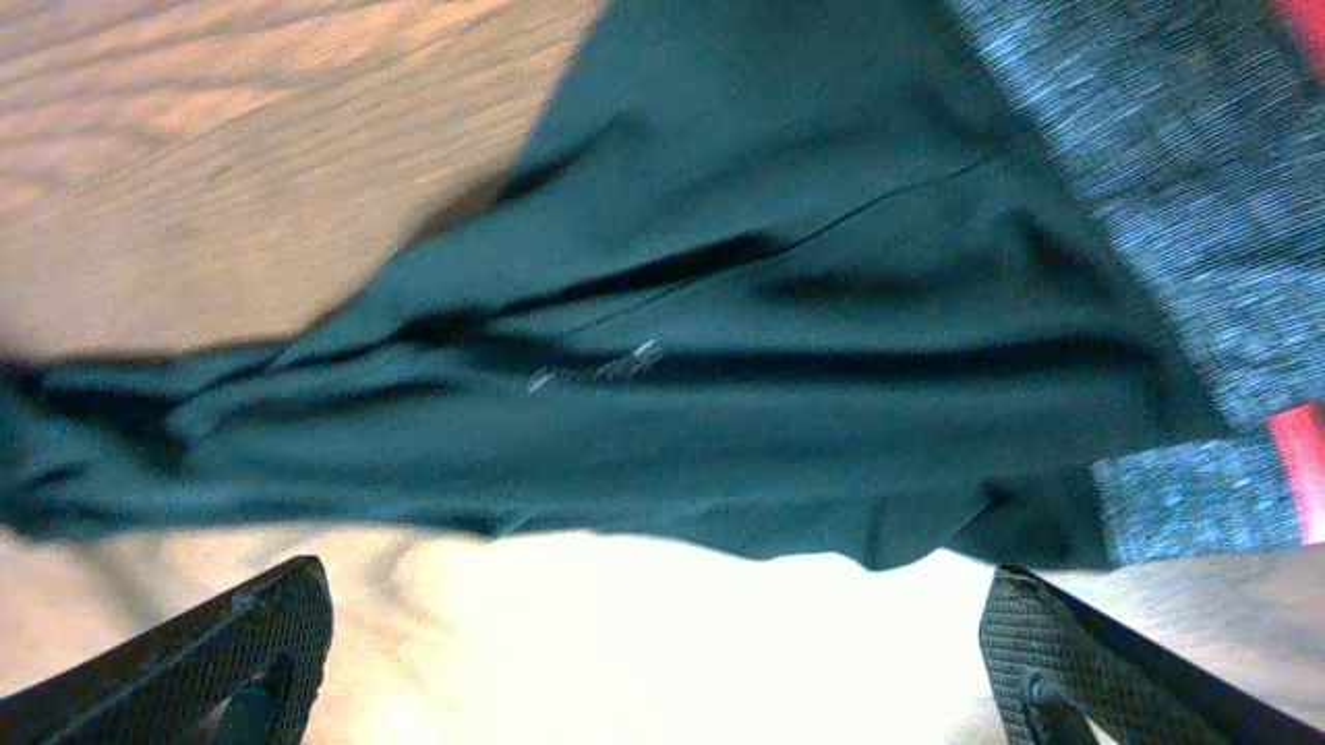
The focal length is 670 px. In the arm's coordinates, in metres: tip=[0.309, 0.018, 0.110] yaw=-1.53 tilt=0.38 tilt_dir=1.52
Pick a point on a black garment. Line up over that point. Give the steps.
Black garment: at (783, 323)
Going straight down, the gripper lands at: (795, 365)
Gap right in the picture ~ -0.005 m
Gap up in the picture ~ 0.011 m
Picture right, in the arm's axes = (cos(yaw), sin(yaw)) = (cos(-1.53), sin(-1.53)) = (0.041, -0.999)
Picture up, in the arm's axes = (-sin(yaw), cos(yaw)) = (0.999, 0.041)
Move = gap right * picture right + gap up * picture up = -0.005 * (0.041, -0.999) + 0.011 * (0.999, 0.041) = (0.011, 0.005) m
Goal = tip + move = (0.309, 0.018) + (0.011, 0.005) = (0.320, 0.023) m
Length of the move = sqrt(0.011**2 + 0.005**2) = 0.012 m
Lined up already (within 0.02 m)? 0.012 < 0.02, so yes
